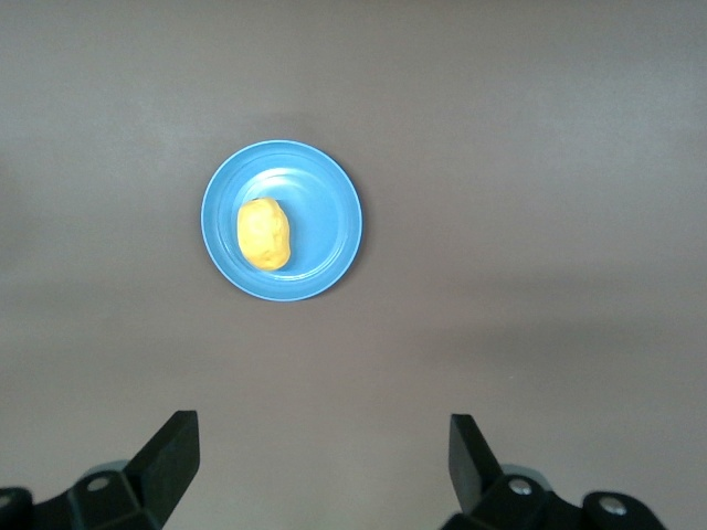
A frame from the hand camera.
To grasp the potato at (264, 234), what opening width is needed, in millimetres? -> 61
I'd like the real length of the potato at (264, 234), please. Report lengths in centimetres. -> 8.7
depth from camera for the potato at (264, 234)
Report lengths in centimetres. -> 50.4
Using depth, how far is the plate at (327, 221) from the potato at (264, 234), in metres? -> 0.083
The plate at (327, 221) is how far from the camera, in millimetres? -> 540
